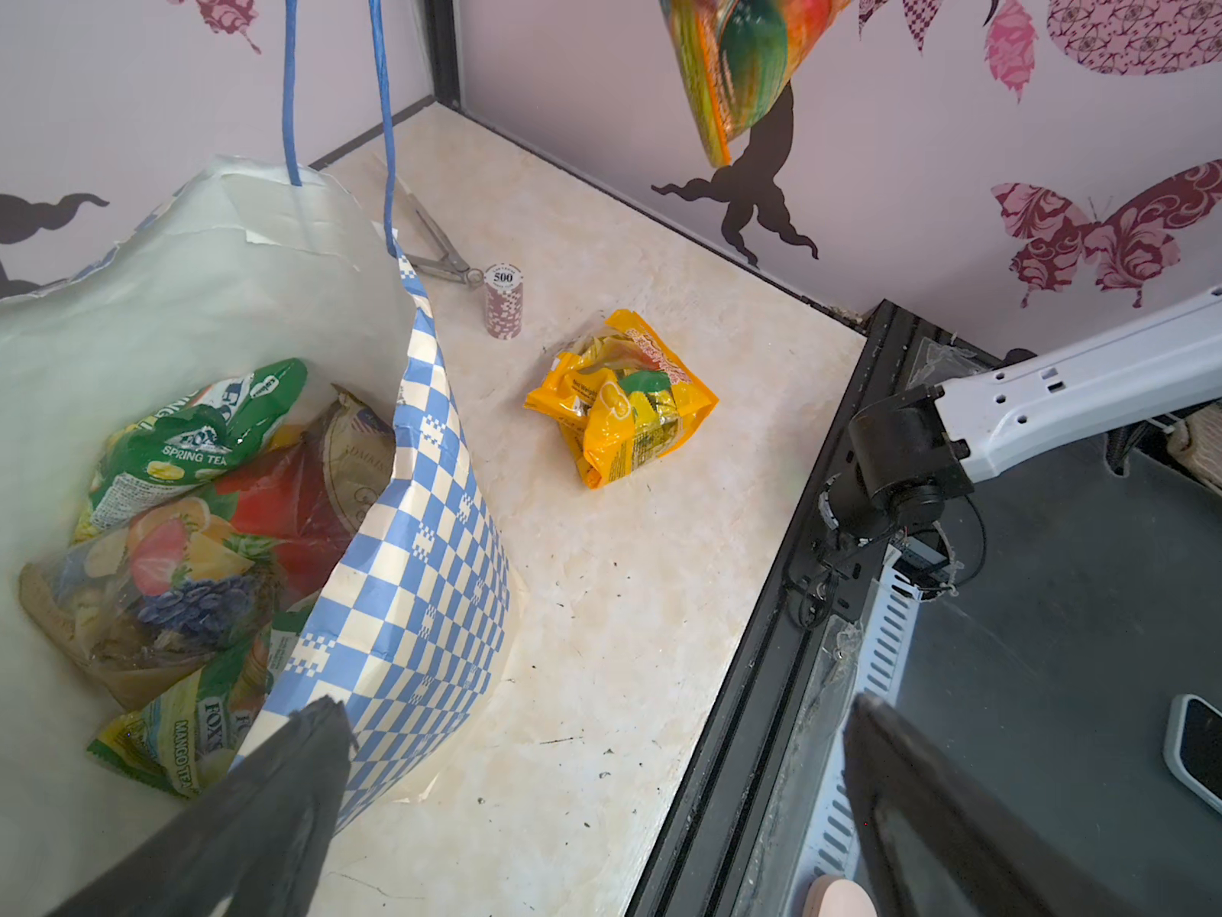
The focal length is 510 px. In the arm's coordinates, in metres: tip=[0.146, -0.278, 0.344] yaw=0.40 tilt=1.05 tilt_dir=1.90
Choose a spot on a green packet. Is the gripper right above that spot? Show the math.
Green packet: pixel (208, 431)
Spot straight below the gripper: (536, 782)
Offset right in the picture ~ -0.214 m
Offset up in the picture ~ 0.169 m
Picture right, in the arm's axes = (cos(yaw), sin(yaw)) = (cos(0.40), sin(0.40)) = (0.921, 0.389)
Picture up, in the arm's axes = (-sin(yaw), cos(yaw)) = (-0.389, 0.921)
Move = offset right * picture right + offset up * picture up = -0.214 * (0.921, 0.389) + 0.169 * (-0.389, 0.921) = (-0.263, 0.072) m
Target = tip + move = (0.146, -0.278) + (-0.263, 0.072) = (-0.117, -0.206) m
Distance to move = sqrt((-0.263)**2 + 0.072**2) = 0.273 m
Lined up (within 0.02 m)? 0.273 >= 0.02, so no
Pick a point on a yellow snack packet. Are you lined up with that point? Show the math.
Yellow snack packet: pixel (615, 371)
Spot straight below the gripper: (536, 782)
Offset right in the picture ~ 0.053 m
Offset up in the picture ~ 0.285 m
Picture right, in the arm's axes = (cos(yaw), sin(yaw)) = (cos(0.40), sin(0.40)) = (0.921, 0.389)
Picture up, in the arm's axes = (-sin(yaw), cos(yaw)) = (-0.389, 0.921)
Move = offset right * picture right + offset up * picture up = 0.053 * (0.921, 0.389) + 0.285 * (-0.389, 0.921) = (-0.062, 0.283) m
Target = tip + move = (0.146, -0.278) + (-0.062, 0.283) = (0.084, 0.005) m
Distance to move = sqrt((-0.062)**2 + 0.283**2) = 0.290 m
Lined up (within 0.02 m)? 0.290 >= 0.02, so no
